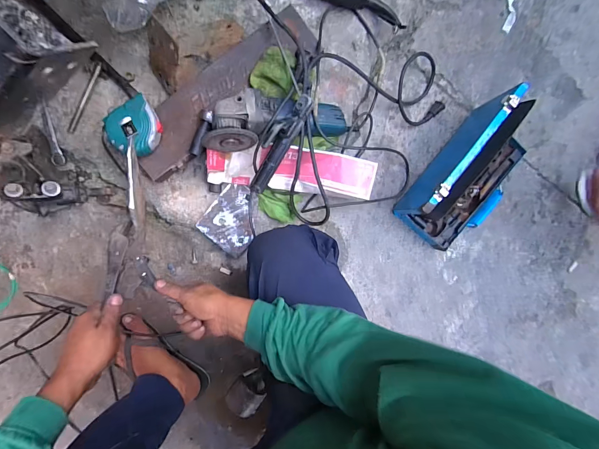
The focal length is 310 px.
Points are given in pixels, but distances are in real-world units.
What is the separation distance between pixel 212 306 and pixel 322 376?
0.186m

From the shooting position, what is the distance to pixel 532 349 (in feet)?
2.845

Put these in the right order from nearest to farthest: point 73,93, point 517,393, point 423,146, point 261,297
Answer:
point 517,393 → point 261,297 → point 73,93 → point 423,146

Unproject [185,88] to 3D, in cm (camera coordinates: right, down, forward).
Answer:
(-22.2, -26.4, 60.7)

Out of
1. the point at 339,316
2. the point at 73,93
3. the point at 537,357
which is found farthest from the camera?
the point at 537,357

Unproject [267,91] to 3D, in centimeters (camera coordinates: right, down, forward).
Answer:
(-6.1, -25.2, 59.7)

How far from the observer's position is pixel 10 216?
665mm

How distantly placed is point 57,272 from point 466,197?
0.974 m

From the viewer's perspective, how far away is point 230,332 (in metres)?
0.462

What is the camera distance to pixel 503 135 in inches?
24.63

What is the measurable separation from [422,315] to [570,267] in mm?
446

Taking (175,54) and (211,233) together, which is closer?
(175,54)

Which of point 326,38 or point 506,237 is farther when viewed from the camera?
point 506,237

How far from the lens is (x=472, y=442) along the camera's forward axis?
19.1 centimetres

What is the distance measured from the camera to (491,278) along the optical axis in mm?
823

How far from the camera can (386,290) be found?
77.9 centimetres

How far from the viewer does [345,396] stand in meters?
0.378

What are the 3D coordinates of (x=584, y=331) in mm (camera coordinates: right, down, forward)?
(803, 303, 889)

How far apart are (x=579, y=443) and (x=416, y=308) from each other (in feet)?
2.134

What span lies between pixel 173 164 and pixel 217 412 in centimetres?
59.3

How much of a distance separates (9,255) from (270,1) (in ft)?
2.594

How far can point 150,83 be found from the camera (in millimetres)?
645

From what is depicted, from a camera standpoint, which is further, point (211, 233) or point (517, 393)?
point (211, 233)
